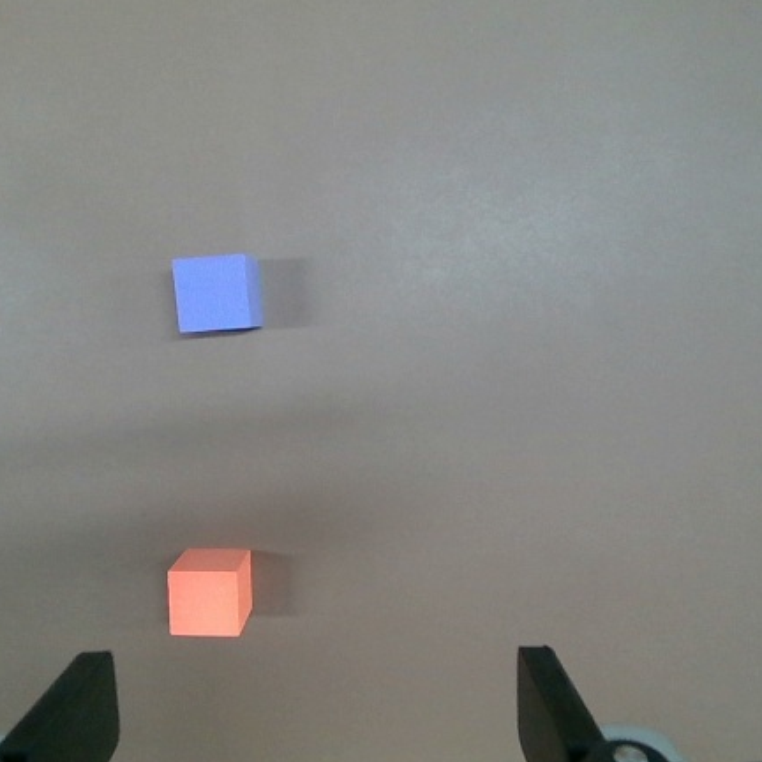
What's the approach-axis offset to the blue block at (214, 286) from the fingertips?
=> 40.4 cm
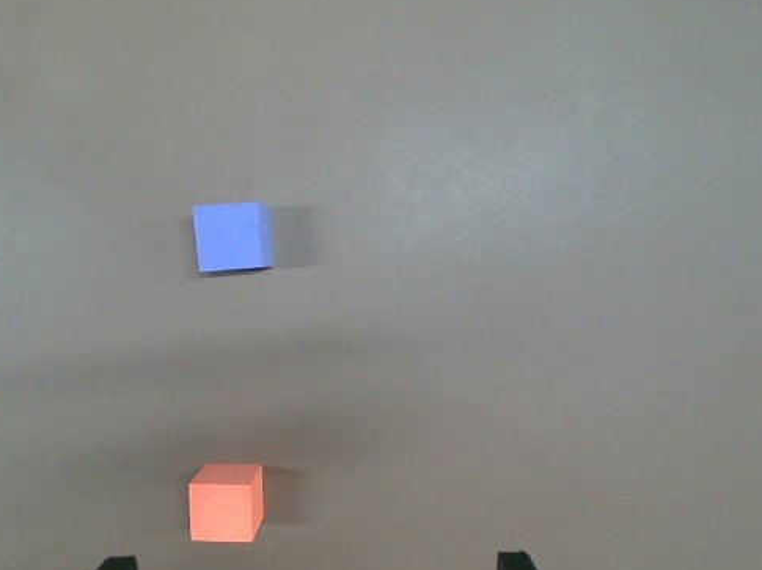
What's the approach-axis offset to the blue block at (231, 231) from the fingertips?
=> 40.4 cm
